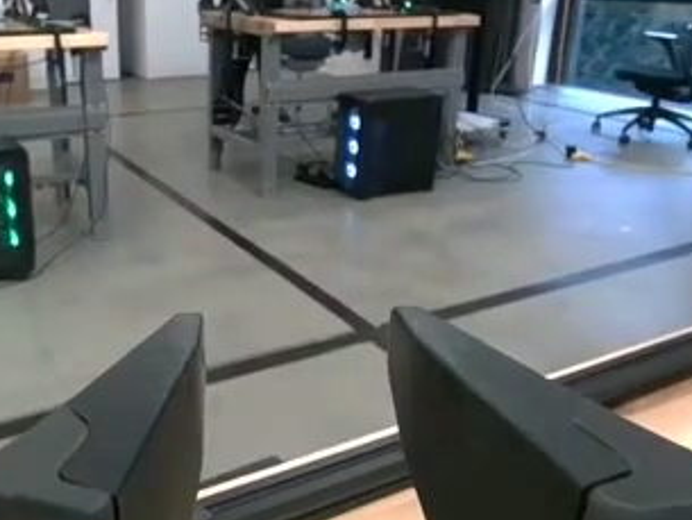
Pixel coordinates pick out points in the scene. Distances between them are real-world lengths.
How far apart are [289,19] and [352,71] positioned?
607 mm

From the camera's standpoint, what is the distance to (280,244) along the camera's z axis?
3.02 meters

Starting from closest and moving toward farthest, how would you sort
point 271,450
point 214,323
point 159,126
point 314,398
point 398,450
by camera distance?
point 398,450, point 271,450, point 314,398, point 214,323, point 159,126

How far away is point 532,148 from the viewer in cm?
471.3

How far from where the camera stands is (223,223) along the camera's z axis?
3.18 meters

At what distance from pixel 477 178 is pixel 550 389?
408.4cm

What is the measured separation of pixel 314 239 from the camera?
3.08 meters

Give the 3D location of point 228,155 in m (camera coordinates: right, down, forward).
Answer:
(-0.691, -0.605, 4.187)

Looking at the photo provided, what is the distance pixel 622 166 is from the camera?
4441mm

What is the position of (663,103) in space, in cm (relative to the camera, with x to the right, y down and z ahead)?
(216.1, -109.6, 542.5)

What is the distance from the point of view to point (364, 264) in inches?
113.60

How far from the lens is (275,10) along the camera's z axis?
341.3 centimetres

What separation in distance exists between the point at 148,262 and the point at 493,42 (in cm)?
277.9

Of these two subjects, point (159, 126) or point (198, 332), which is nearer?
point (198, 332)

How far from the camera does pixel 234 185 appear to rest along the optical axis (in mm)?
3705

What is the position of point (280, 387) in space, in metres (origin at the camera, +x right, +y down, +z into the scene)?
(-0.187, 0.345, 2.030)

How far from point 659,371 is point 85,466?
0.50 metres

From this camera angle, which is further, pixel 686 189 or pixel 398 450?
pixel 686 189

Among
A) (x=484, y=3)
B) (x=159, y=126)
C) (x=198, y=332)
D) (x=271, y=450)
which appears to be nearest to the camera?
(x=198, y=332)

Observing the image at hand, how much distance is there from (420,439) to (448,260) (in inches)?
115.23

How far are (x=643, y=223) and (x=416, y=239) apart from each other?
109.7cm

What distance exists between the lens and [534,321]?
2.55 m

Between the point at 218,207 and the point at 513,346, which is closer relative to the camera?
the point at 513,346
